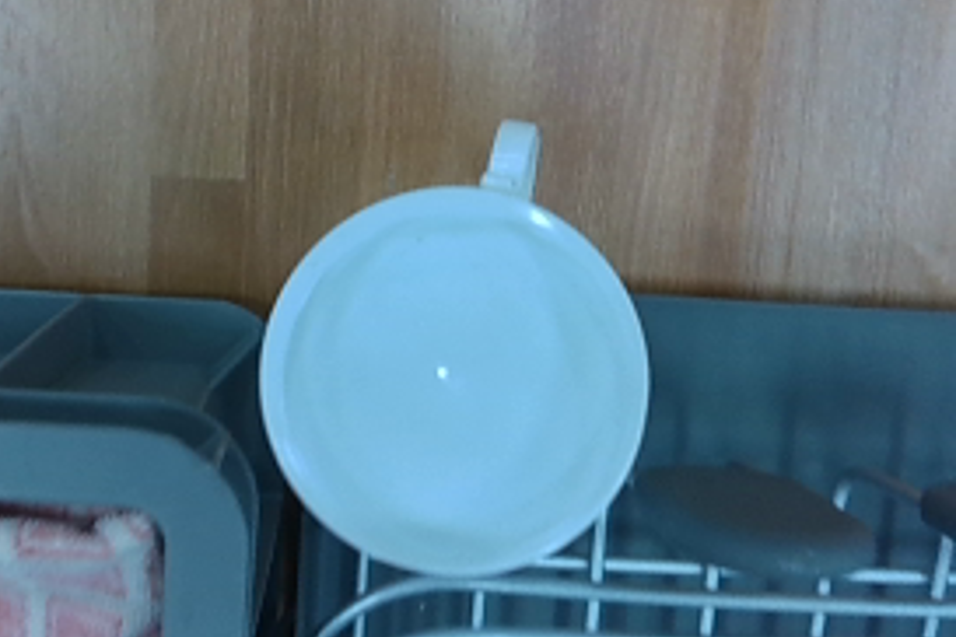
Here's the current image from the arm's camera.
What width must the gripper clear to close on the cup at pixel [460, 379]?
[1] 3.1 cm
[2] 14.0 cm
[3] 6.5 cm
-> 3
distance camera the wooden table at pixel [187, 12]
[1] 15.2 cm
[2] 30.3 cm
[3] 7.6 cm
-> 2
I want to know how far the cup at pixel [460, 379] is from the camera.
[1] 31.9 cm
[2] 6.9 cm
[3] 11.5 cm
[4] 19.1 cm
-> 4
